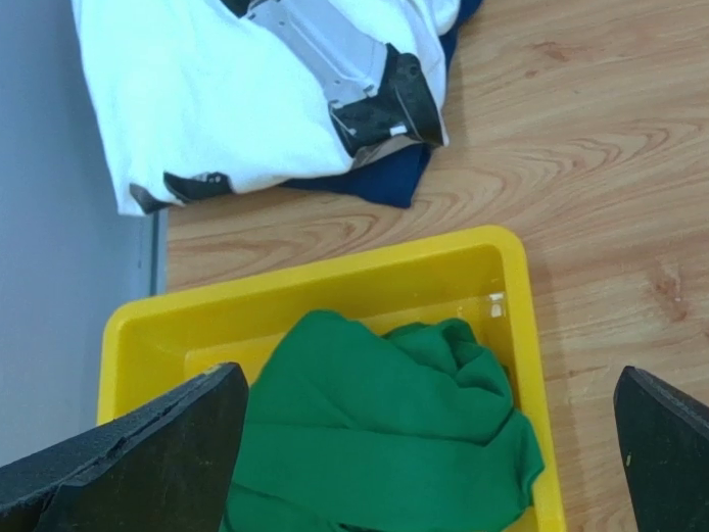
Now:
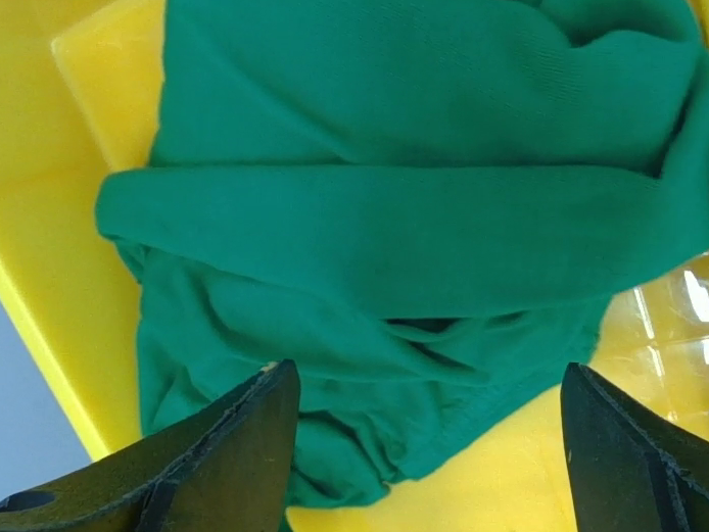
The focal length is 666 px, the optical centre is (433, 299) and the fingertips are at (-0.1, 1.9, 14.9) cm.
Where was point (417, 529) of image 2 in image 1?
out of view
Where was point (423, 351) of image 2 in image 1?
out of view
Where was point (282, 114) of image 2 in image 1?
[323, 403]
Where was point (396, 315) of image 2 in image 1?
[345, 520]
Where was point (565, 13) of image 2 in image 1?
[461, 380]
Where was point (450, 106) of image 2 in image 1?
[407, 409]
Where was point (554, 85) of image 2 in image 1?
[449, 403]
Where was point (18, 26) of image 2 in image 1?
[180, 339]
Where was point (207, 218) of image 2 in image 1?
[257, 450]
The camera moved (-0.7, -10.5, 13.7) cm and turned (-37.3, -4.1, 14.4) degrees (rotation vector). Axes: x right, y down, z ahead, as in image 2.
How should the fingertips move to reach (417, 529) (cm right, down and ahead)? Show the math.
In image 1: out of view, so can't triangulate
Depth by eye ~ 29.4 cm
Right of the camera = (x - centre x) * depth / focal length = (417 - 433) * 29.4 / 666 = -0.7 cm
Down from the camera = (y - centre y) * depth / focal length = (529 - 299) * 29.4 / 666 = 10.2 cm
From the fingertips = (right, down, depth) - fingertips = (-0.7, 10.2, 29.4) - (-0.1, 1.9, 14.9) = (-0.6, 8.3, 14.5) cm
Is that point where the fingertips would close? no
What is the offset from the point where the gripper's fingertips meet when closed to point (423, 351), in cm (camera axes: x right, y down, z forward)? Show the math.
In image 1: out of view, so can't triangulate
Depth by eye ~ 20.4 cm
Right of the camera = (x - centre x) * depth / focal length = (423 - 433) * 20.4 / 666 = -0.3 cm
Down from the camera = (y - centre y) * depth / focal length = (351 - 299) * 20.4 / 666 = 1.6 cm
From the fingertips = (right, down, depth) - fingertips = (-0.3, 1.6, 20.4) - (-0.1, 1.9, 14.9) = (-0.2, -0.3, 5.5) cm
Is that point where the fingertips would close? no
